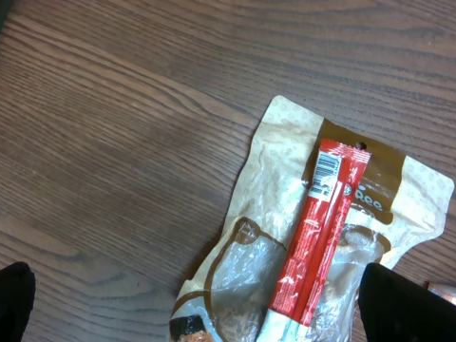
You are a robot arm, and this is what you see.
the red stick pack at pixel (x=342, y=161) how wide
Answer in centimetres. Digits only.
2.8
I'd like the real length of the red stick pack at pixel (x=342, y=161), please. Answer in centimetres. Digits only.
12.3
